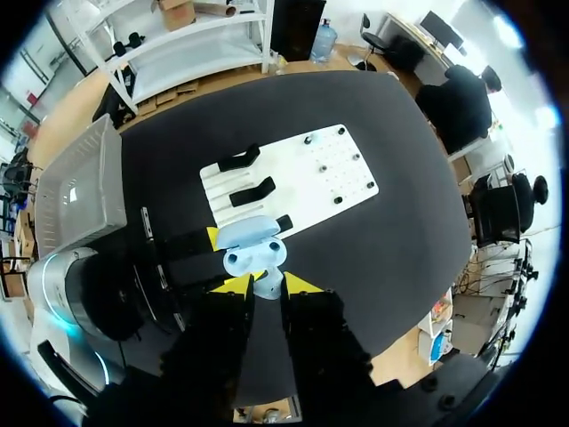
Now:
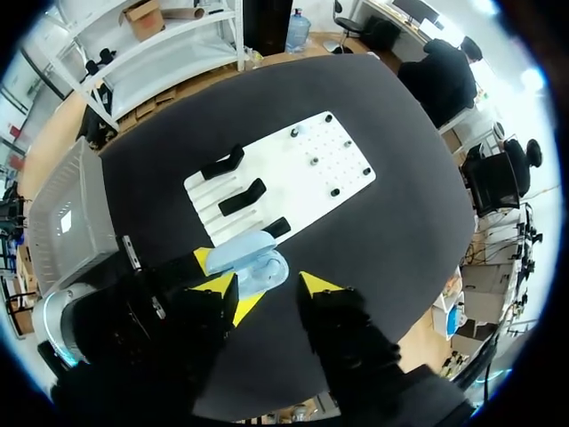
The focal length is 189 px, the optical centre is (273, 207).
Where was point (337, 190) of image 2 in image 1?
[340, 198]
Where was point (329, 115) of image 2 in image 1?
[342, 128]
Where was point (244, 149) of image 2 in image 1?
[260, 148]
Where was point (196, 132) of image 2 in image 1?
[217, 126]
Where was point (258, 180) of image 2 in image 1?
[269, 178]
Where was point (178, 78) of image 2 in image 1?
[202, 72]
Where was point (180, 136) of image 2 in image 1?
[201, 128]
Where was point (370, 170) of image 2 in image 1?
[373, 184]
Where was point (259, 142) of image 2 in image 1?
[274, 144]
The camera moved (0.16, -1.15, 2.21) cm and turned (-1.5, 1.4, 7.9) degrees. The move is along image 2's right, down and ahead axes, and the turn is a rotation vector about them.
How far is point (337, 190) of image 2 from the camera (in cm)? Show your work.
Same point in image 1: (340, 198)
Lens distortion: small
Corrected for the turn = (340, 198) rotated by (1.5, -1.4, -7.9) degrees = (333, 184)
Parallax in y = 184 - 190 = -6 px, too small to triangulate
Depth ≈ 28.2 cm
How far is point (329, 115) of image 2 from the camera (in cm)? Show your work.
Same point in image 1: (342, 128)
Lens distortion: too large to triangulate
Depth ≈ 31.0 cm
